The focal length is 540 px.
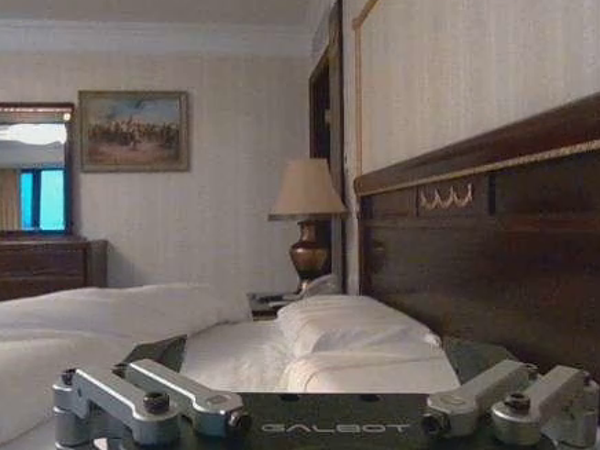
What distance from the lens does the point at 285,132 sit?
13.554ft

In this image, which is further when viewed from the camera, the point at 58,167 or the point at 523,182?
the point at 58,167

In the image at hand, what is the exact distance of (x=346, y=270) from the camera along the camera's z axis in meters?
3.002

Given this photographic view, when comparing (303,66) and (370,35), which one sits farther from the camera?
(303,66)

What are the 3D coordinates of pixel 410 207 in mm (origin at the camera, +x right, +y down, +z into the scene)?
(366, -59, 1796)

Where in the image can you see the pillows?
(346, 326)

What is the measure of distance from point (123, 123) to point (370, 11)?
2.246m

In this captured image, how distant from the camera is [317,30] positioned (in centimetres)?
380.3

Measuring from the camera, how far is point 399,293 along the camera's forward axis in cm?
192.1

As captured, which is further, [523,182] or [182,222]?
[182,222]

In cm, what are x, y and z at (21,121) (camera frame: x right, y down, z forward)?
(-200.4, -74.3, 382.8)

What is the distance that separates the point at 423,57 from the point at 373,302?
0.887 meters

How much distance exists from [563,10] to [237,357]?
1.245 m

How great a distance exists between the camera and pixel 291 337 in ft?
5.918

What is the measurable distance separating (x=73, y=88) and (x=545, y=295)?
374.9 centimetres

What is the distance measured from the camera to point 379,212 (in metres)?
2.156

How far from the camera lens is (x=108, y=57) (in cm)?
394.9

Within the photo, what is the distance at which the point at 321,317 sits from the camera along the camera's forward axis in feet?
5.807
